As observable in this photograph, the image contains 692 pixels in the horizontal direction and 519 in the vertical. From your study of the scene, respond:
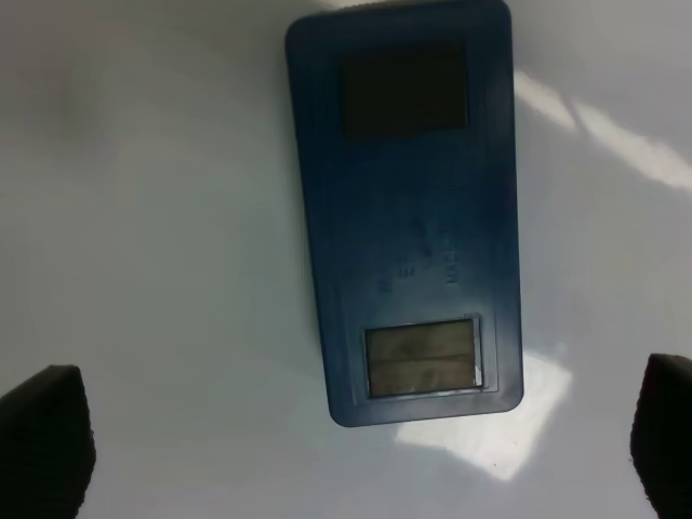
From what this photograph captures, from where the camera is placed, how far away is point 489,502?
208mm

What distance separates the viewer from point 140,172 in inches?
7.30

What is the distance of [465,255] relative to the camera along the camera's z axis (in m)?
0.17

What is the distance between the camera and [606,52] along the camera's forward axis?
0.18 meters

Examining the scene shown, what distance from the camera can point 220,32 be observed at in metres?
0.18

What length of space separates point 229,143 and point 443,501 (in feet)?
0.42

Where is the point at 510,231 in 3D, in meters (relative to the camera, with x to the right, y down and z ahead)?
(0.042, -0.008, 0.164)

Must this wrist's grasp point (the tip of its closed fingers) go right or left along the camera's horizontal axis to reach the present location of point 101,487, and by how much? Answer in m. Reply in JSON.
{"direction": "left", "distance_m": 0.044}

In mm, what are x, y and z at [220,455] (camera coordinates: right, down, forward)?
(-38, 60, 204)

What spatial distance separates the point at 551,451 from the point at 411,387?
0.201 feet

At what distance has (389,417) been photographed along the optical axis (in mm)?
177

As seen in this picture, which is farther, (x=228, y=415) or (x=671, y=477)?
(x=228, y=415)

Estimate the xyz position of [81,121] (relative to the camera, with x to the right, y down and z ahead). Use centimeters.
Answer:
(-7.2, -3.9, 18.2)

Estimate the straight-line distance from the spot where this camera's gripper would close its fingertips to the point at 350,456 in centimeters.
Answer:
9.0

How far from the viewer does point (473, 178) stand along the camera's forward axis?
16.1 cm

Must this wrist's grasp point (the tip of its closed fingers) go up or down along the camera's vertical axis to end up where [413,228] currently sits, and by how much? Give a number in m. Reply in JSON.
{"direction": "up", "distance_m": 0.039}

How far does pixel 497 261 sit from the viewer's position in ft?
0.54

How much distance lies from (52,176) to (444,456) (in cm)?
14.3

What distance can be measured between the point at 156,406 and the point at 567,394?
4.95 inches

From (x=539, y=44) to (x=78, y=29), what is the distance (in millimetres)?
124

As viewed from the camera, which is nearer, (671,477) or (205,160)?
(671,477)

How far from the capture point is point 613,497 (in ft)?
0.68

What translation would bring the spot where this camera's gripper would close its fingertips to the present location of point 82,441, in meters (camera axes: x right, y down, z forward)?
(-0.045, -0.003, -0.019)

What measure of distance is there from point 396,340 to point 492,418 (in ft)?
0.18
